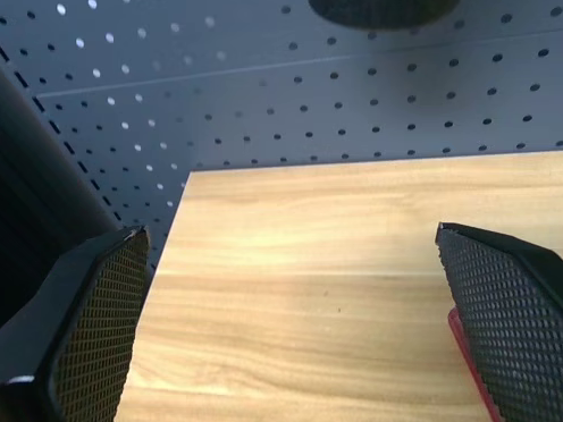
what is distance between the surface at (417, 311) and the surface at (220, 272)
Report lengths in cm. roughly 13.8 cm
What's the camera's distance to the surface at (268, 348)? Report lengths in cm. roughly 28.0 cm
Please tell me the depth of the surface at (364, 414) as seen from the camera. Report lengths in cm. roughly 24.2 cm
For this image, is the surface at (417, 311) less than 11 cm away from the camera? no
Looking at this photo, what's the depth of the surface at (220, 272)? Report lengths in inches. roughly 12.9 in
